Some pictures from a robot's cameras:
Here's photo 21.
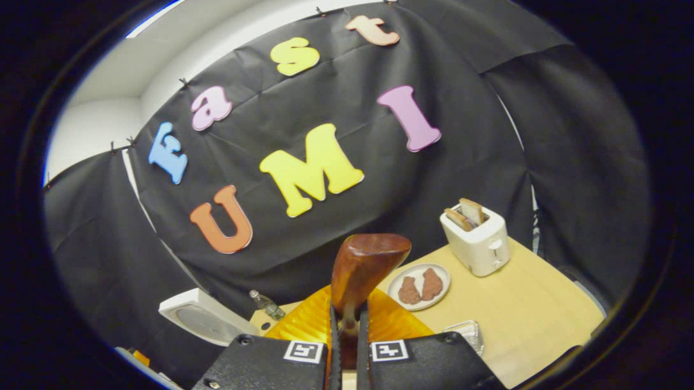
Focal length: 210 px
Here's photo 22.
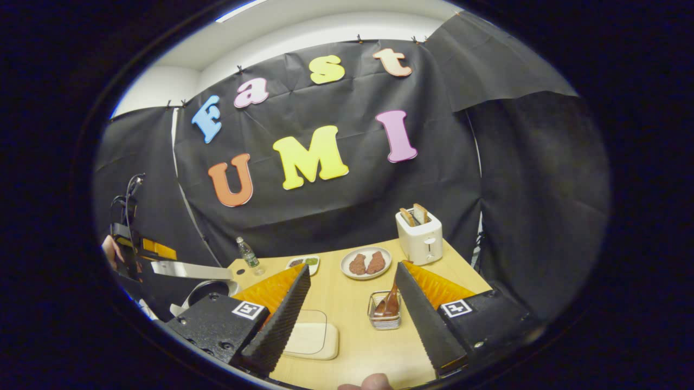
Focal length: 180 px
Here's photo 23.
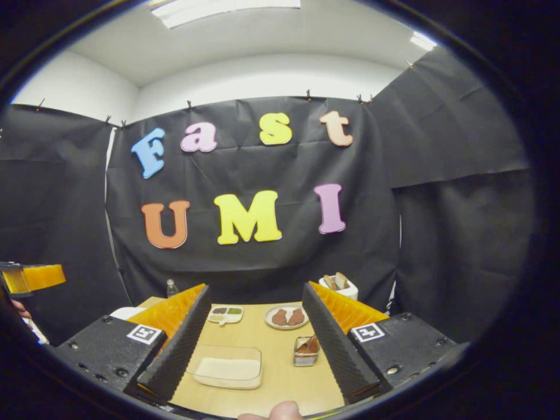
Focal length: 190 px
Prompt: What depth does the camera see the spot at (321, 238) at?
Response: 101.9 centimetres

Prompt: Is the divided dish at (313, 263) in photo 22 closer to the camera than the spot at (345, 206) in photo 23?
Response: Yep

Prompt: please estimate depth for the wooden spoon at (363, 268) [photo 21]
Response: 7.7 centimetres

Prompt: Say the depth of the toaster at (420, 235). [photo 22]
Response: 50.0 centimetres

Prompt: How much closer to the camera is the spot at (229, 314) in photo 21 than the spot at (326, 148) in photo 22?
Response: 53.9 centimetres

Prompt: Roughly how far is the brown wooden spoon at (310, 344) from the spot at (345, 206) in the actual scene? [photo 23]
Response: 83.9 centimetres

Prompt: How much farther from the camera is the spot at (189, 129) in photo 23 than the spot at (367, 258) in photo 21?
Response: 93.0 centimetres

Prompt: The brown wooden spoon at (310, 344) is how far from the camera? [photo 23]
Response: 41.9 centimetres

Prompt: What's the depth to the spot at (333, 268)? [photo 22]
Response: 66.7 centimetres

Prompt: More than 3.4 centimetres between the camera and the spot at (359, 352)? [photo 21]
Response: Yep

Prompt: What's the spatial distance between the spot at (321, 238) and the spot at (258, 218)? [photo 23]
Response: 37.6 centimetres

